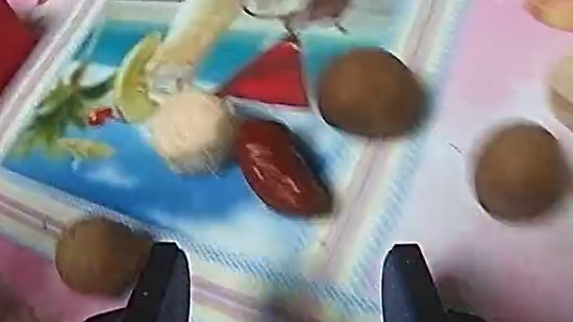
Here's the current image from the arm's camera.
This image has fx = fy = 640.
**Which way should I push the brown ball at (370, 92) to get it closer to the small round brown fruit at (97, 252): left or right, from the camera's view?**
Left.

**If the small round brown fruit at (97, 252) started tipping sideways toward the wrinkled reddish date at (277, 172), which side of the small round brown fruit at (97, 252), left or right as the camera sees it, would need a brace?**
Right.

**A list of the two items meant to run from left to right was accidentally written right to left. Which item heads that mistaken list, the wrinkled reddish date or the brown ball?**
The brown ball.

